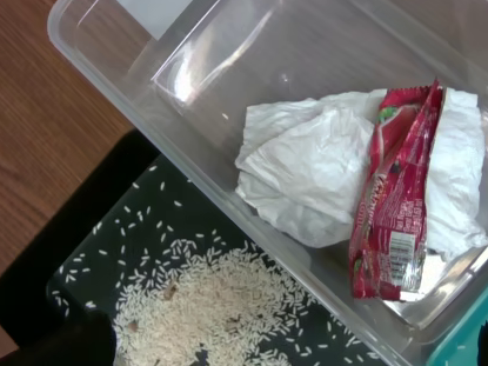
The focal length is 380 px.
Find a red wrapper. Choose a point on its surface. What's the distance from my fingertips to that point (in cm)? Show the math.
Where the fingertips would meet: at (294, 332), depth ≈ 9.5 cm
Red wrapper: at (387, 239), depth ≈ 24.0 cm
Ahead = object depth − fingertip depth = 24.0 − 9.5 = 14.5 cm
Right of the fingertips ≈ 5.7 cm
Down from the fingertips ≈ -0.7 cm
Total distance = √(ahead² + right² + down²) = √(14.5² + 5.7² + (-0.7)²) = 15.6 cm
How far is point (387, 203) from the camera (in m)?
0.233
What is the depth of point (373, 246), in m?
0.225
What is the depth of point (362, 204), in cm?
22.5
